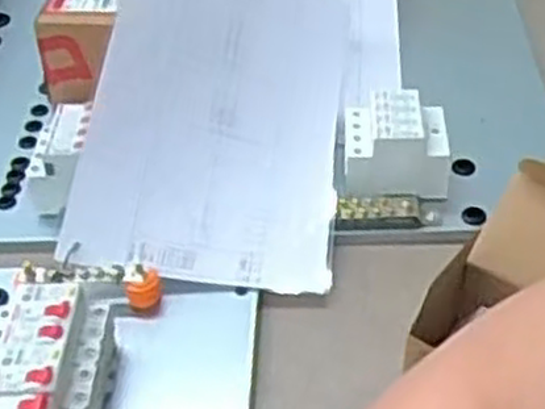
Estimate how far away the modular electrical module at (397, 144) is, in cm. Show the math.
Opposite edges: (397, 89), (397, 196)
Actual size ≈ 9.5 cm
Size in pixels = 196 − 89 = 107 px
Focal length ≈ 940 px
Distance from the camera = focal length × actual size / size in pixels = 940 × 9.5 / 107 = 83.5 cm
